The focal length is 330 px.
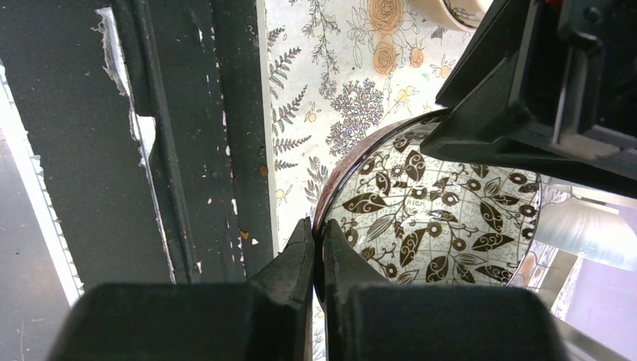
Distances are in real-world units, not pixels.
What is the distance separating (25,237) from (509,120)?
0.274m

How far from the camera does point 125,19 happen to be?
7.81 inches

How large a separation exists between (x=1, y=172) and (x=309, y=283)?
0.224m

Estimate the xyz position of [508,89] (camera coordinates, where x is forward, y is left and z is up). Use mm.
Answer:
(84, -49, 25)

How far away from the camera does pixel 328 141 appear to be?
299mm

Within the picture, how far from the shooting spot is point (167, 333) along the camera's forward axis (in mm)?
31

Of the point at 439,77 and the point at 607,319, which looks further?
the point at 607,319

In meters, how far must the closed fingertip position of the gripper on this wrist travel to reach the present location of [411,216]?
0.069

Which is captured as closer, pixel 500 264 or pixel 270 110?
pixel 500 264

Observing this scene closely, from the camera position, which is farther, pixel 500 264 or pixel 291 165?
pixel 291 165

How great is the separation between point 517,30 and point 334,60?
0.188m

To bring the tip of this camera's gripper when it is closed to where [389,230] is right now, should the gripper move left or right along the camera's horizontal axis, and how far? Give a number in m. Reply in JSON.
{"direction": "right", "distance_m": 0.041}

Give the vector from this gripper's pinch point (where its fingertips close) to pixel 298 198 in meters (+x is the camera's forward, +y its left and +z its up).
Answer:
(0.153, 0.021, 0.005)

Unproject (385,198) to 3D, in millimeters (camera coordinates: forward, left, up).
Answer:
(185, -36, -8)

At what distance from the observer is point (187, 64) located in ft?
0.733

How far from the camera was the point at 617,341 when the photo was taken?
0.695m

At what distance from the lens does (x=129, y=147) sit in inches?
8.66

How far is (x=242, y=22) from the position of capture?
23.4cm

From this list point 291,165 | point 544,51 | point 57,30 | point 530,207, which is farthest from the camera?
point 291,165

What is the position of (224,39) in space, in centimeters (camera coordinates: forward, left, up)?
(23.1, 7.0, 10.4)

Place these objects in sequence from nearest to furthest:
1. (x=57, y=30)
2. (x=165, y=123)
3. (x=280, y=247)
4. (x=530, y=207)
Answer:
(x=530, y=207), (x=57, y=30), (x=165, y=123), (x=280, y=247)

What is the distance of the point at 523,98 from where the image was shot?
7.6cm

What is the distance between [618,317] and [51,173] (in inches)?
38.60

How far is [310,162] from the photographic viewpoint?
11.67 inches

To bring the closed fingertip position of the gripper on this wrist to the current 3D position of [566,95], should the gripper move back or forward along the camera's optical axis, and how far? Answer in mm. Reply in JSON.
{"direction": "back", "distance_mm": 76}

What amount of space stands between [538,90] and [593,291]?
880 mm

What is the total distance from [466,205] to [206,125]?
18.6 centimetres
